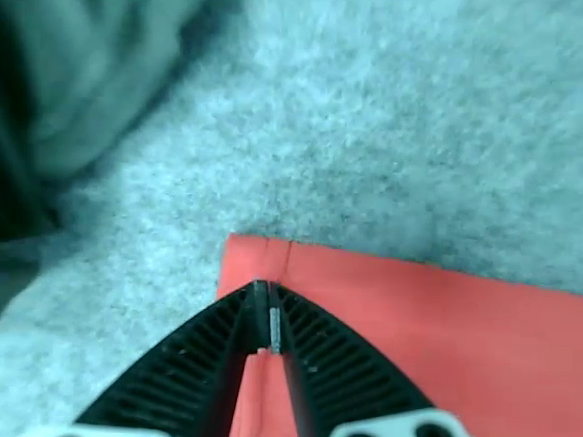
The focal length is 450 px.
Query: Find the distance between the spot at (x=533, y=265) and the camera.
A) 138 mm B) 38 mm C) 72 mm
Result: A) 138 mm
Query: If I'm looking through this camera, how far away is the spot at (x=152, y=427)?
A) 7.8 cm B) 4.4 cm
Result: A) 7.8 cm
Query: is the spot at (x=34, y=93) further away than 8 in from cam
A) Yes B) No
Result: B) No
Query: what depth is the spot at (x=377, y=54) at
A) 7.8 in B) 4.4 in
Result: B) 4.4 in
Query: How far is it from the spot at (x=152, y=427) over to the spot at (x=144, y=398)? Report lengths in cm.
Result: 0.8 cm.
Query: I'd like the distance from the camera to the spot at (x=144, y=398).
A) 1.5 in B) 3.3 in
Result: B) 3.3 in
